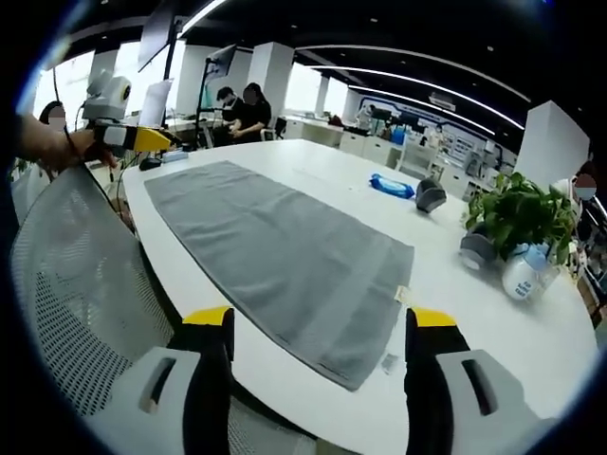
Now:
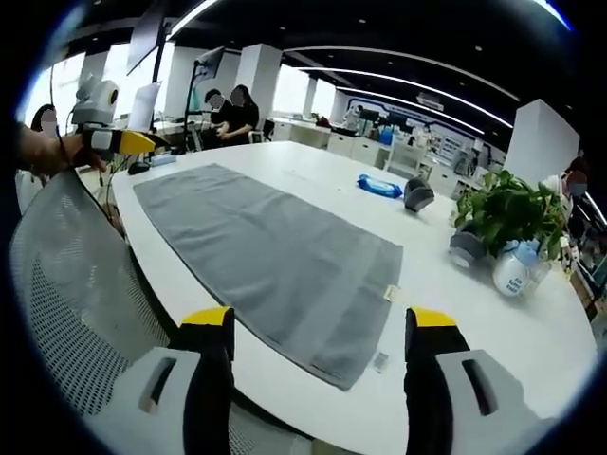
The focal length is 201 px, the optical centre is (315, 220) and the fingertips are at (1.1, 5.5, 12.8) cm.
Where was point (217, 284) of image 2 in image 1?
[227, 281]
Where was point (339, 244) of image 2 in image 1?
[349, 243]
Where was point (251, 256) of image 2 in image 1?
[262, 254]
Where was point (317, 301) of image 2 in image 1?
[327, 301]
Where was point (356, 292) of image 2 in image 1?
[365, 292]
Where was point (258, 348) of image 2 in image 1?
[267, 347]
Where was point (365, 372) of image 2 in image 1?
[373, 373]
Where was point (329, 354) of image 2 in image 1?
[337, 355]
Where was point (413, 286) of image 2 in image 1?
[423, 288]
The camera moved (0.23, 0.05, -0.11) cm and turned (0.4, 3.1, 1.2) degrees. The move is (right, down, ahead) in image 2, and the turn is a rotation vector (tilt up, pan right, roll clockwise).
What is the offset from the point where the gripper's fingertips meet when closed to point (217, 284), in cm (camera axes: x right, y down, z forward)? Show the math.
In image 1: (227, 281)
Lens distortion: too large to triangulate
Depth by eye: about 24.8 cm
Right of the camera: about -13.7 cm
Down from the camera: about 9.1 cm
From the fingertips = (right, down, depth) - fingertips = (-13.7, 9.1, 24.8) - (1.1, 5.5, 12.8) = (-14.8, 3.6, 12.0) cm
Between the fingers? no
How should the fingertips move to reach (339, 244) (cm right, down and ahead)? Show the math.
In image 1: (349, 243)
Lens distortion: small
Corrected for the turn = (349, 243) rotated by (-0.4, -3.1, -1.2) degrees = (338, 244)
Shift in x = 338 - 339 = -1 px, too small to triangulate
Depth by eye: about 39.3 cm
Right of the camera = (x - centre x) * depth / focal length = (339 - 315) * 39.3 / 201 = 4.7 cm
Down from the camera = (y - centre y) * depth / focal length = (244 - 220) * 39.3 / 201 = 4.7 cm
From the fingertips = (right, down, depth) - fingertips = (4.7, 4.7, 39.3) - (1.1, 5.5, 12.8) = (3.6, -0.8, 26.5) cm
Between the fingers? no
